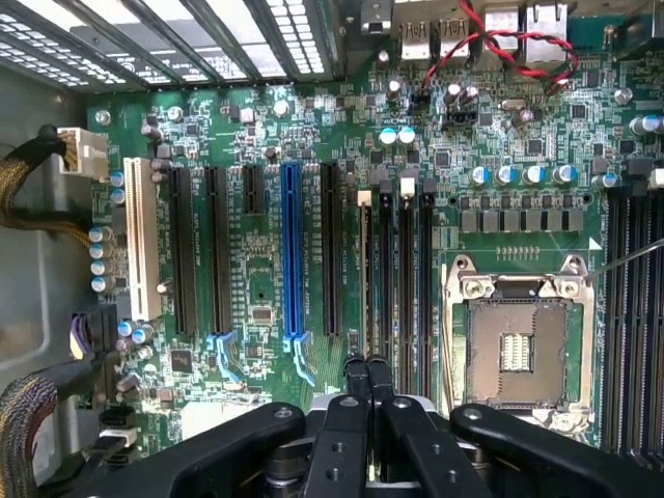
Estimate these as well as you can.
Input: i need the depth for the ram near (x=366, y=280)
A rough figure will do.
Output: 216 millimetres
Input: What's the distance from my viewpoint to the spot at pixel (x=524, y=171)? A rough figure will do.
Output: 203 millimetres
Input: Tell me: the motherboard near (x=259, y=270) or the spot at pixel (x=83, y=42), which is nearer the camera?
Output: the spot at pixel (x=83, y=42)
Input: What's the length of the vector from the processor socket near (x=517, y=348) to the spot at pixel (x=61, y=29)? A rough figure will do.
Output: 248 millimetres
Input: So how far away from us is the spot at pixel (x=43, y=469) in this picture? A rough figure will do.
Output: 207 millimetres
Input: What's the range from the camera to the processor socket near (x=517, y=348)? A rough figure will do.
Output: 212 millimetres
Input: Depth of the spot at pixel (x=61, y=29) from the viewer? A rough figure will do.
Output: 153 millimetres
